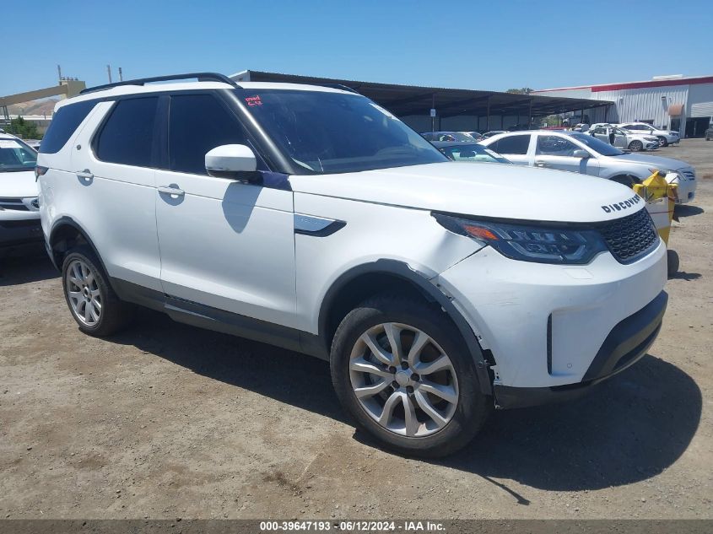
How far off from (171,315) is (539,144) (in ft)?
32.4

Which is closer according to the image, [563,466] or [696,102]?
[563,466]

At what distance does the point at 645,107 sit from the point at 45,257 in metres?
60.8

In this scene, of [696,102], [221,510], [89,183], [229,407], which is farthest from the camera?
[696,102]

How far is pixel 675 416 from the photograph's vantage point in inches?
132

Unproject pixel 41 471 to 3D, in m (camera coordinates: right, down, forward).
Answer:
(-1.68, 1.09, 3.01)

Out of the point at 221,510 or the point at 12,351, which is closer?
the point at 221,510

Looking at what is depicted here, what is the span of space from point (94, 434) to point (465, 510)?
219cm

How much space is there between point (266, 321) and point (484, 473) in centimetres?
149

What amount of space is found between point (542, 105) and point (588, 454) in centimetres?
5651

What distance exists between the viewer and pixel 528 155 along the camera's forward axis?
1197 cm

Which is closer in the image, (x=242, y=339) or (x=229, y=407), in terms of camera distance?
(x=229, y=407)

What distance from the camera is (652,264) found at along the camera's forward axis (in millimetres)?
2932

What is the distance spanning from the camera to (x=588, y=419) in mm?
3355

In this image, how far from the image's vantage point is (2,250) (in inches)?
273

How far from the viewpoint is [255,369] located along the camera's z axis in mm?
4242

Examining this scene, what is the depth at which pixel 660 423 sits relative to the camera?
3.28 m

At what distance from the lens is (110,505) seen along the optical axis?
2713mm

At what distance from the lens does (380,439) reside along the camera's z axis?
3041 mm

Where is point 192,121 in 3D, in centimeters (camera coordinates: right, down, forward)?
(-112, -99, 385)

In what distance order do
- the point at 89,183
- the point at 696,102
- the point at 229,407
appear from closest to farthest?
the point at 229,407 → the point at 89,183 → the point at 696,102

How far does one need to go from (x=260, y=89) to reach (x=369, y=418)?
88.7 inches

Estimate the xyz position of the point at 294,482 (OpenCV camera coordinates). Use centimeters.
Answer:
(-31, 109, 285)
